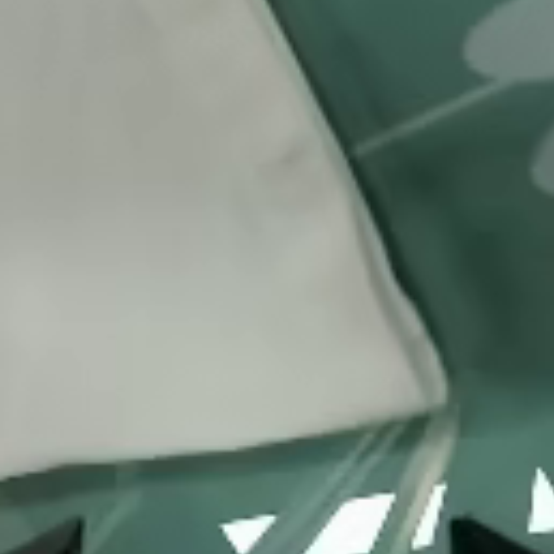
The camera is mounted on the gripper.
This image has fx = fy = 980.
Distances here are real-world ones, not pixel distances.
distance the point at column 534, row 491 to the point at column 440, row 45: 93 millimeters
the point at column 487, row 259 distance from viewpoint: 180 millimeters
deeper object, the point at column 345, row 49 vs the point at column 496, row 491: the point at column 496, row 491
proximity winner the point at column 440, row 45 vs the point at column 534, row 491: the point at column 440, row 45
the point at column 130, row 109 depth (from camera): 206 millimeters
the point at column 298, row 259 distance to camera: 201 millimeters
